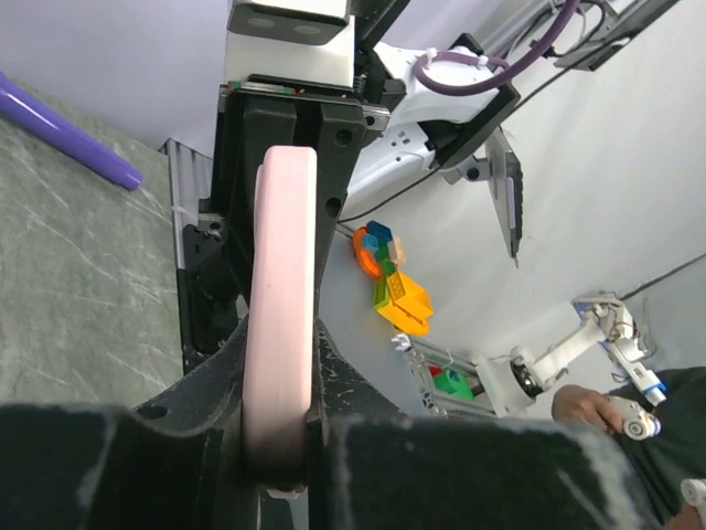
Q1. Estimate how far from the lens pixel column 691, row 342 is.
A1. ~2234 millimeters.

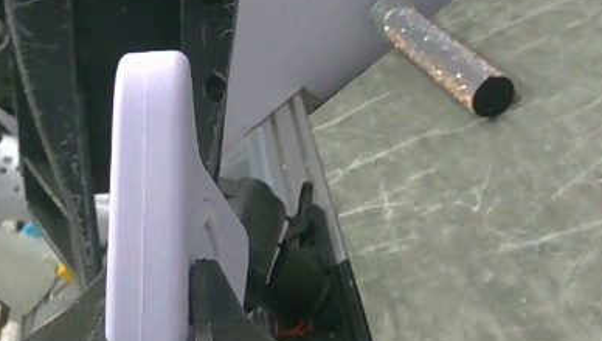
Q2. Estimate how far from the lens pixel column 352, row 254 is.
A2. ~616 millimeters.

